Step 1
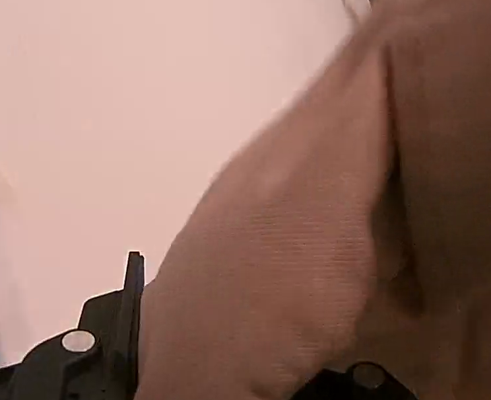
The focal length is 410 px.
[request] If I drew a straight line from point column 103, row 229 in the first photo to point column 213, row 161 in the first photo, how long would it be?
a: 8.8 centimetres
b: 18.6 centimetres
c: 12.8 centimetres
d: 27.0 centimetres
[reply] b
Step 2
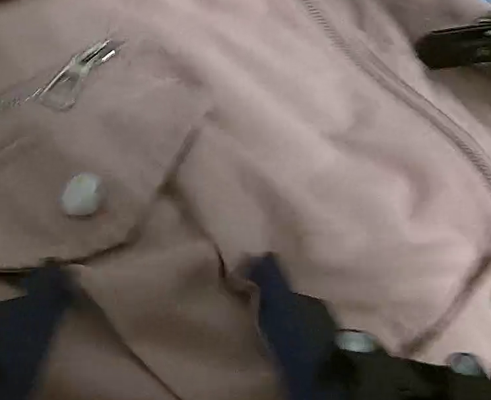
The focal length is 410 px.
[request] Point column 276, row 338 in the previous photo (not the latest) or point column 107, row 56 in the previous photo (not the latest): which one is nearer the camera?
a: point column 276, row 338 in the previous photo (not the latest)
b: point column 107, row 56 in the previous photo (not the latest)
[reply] a
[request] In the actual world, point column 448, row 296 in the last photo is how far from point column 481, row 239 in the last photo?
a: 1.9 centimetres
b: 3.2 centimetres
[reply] b
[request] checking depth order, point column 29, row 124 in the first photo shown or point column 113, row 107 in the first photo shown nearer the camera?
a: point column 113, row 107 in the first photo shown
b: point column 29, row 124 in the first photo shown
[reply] b
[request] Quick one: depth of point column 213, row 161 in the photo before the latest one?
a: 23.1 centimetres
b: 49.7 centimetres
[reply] b
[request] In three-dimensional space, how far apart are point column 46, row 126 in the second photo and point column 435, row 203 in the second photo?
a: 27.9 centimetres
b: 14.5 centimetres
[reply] b
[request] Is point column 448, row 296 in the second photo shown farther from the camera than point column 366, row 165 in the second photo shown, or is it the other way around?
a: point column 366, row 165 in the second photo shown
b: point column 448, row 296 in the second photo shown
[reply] a
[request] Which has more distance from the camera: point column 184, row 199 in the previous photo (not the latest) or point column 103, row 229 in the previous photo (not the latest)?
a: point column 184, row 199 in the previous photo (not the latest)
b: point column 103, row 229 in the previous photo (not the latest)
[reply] a
